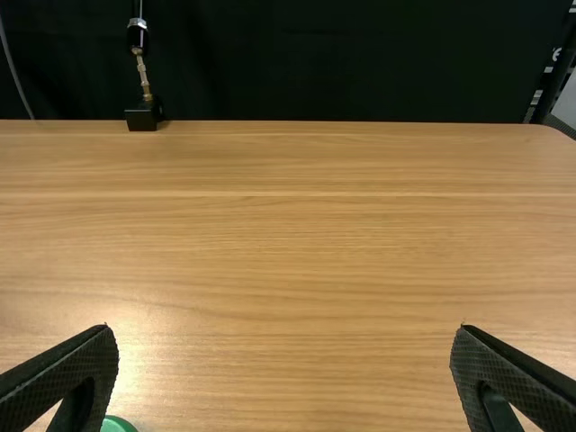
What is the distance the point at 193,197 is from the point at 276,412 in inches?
10.33

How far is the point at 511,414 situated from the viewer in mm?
79

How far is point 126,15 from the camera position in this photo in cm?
68.7

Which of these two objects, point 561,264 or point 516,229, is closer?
point 561,264

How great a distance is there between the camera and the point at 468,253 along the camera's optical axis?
0.34 metres

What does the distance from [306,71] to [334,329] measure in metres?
0.62

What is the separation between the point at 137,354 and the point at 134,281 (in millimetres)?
75

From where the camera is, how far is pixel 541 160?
49.4 cm

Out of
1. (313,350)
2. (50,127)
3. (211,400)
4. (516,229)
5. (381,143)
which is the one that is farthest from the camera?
(50,127)

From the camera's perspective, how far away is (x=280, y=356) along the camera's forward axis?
0.25 meters

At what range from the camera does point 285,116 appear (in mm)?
808

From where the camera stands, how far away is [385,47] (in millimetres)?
720

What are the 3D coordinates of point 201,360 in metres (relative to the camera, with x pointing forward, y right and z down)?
(0.246, -0.057, 0.101)

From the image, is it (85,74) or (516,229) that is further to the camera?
(85,74)

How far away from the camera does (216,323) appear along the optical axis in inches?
10.65

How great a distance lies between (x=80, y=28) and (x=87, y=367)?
0.82 meters

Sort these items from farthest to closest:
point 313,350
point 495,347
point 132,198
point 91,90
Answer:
point 91,90 → point 132,198 → point 313,350 → point 495,347

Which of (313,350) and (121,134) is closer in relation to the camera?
(313,350)

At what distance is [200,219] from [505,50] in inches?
29.67

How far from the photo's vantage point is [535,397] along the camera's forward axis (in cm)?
6.3

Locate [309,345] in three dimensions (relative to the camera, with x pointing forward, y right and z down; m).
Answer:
(0.256, 0.020, 0.094)

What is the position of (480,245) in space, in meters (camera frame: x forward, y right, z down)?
(0.346, 0.197, 0.028)

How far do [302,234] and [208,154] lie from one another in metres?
0.22
